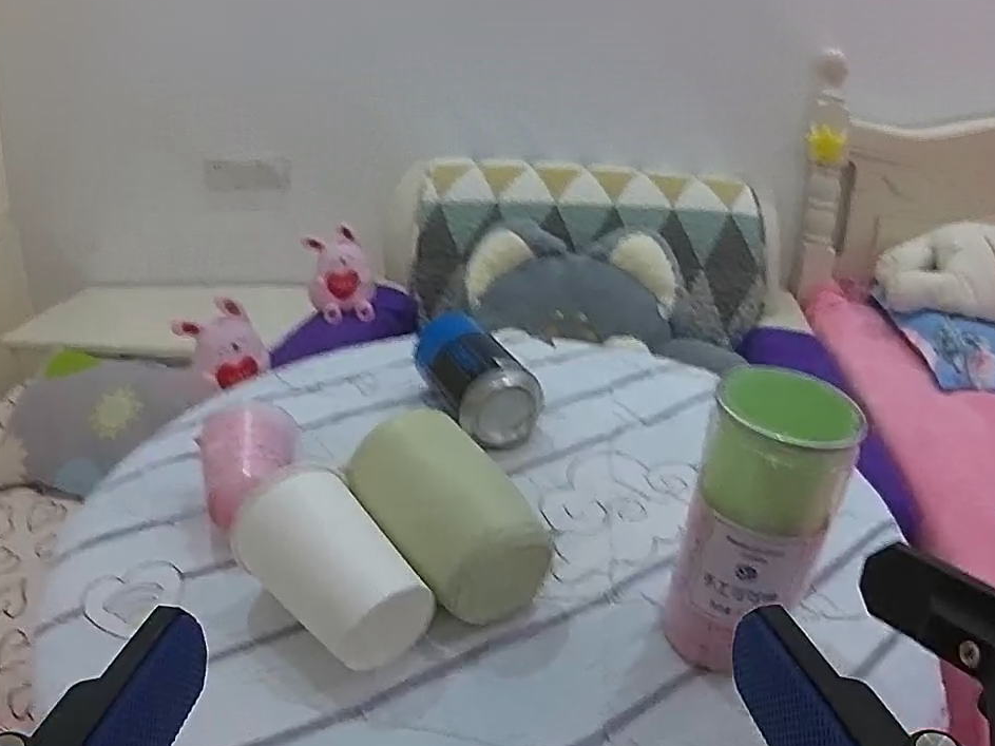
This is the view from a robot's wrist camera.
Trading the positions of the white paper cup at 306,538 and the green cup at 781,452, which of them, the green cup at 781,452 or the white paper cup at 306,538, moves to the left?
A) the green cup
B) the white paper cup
A
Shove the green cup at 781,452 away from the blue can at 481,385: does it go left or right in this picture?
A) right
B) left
A
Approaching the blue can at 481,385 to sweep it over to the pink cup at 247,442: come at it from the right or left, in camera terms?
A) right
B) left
A
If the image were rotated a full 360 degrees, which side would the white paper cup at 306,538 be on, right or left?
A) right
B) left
B
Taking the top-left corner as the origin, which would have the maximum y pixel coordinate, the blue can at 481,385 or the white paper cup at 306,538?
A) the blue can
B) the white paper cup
B
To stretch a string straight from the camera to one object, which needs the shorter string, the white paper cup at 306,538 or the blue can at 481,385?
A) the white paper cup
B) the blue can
A
